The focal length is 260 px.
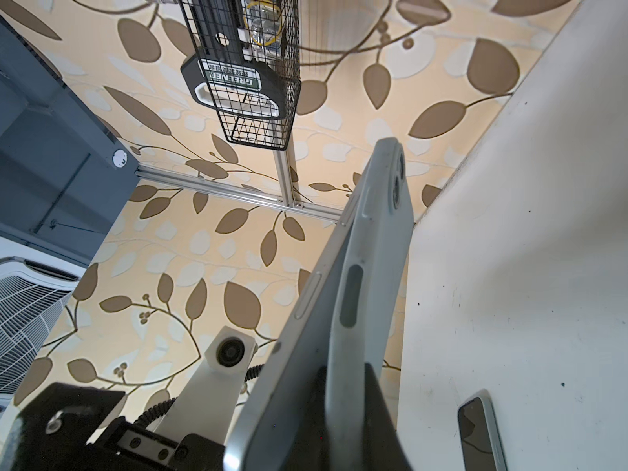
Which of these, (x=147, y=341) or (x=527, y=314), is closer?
(x=527, y=314)

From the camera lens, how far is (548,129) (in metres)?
0.283

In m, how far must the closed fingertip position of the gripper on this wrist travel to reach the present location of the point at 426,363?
0.517

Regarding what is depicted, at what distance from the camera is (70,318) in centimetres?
82.3

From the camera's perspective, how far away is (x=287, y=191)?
2.722ft

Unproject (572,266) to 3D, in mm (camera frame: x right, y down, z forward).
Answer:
(244, 28, 222)

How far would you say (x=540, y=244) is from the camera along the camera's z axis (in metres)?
0.267

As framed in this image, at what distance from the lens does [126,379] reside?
2.493 ft

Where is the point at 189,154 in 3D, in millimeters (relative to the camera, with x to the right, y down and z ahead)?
(-368, -229, 841)

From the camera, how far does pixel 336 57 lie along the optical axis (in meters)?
0.443

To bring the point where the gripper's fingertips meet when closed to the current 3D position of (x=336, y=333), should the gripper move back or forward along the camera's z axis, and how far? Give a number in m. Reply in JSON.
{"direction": "back", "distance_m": 0.020}

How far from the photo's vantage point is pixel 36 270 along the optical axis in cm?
197.2

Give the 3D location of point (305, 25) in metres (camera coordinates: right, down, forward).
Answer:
(-0.012, -0.310, 0.413)

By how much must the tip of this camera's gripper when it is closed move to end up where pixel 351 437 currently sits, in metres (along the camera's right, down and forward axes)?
(-0.001, -0.001, -0.029)

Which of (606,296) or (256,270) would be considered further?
(256,270)

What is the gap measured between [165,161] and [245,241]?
1.161ft

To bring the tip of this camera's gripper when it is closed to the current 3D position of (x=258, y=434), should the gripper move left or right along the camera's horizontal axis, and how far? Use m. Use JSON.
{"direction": "left", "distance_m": 0.024}

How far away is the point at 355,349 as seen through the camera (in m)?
0.071

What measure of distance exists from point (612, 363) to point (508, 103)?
36.2cm

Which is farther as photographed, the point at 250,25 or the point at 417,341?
the point at 417,341

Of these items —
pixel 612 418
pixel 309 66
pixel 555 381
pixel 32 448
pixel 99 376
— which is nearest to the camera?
pixel 32 448

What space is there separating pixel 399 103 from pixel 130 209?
91.0cm

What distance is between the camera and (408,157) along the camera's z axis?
596mm

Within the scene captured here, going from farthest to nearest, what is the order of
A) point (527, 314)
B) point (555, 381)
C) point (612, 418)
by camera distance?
1. point (527, 314)
2. point (555, 381)
3. point (612, 418)

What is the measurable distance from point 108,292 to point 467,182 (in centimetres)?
99.3

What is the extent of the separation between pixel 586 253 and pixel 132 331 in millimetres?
979

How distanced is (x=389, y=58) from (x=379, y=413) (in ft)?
1.586
